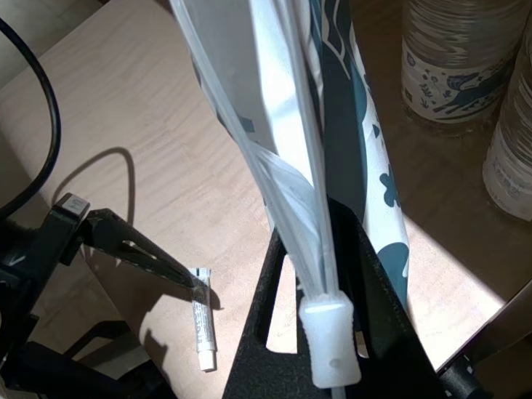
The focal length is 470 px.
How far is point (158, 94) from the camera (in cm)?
42.5
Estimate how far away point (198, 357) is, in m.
0.33
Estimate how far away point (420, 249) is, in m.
0.32
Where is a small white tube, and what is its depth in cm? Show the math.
Location: (200, 293)
Endpoints: (200, 267), (207, 370)
Apparent size = √((207 − 200)² + (370 − 267)²) = 103 px
Real size ≈ 7.4 cm
Distance = focal length × real size ÷ apparent size = 470 × 7.4 ÷ 103 = 33.8 cm
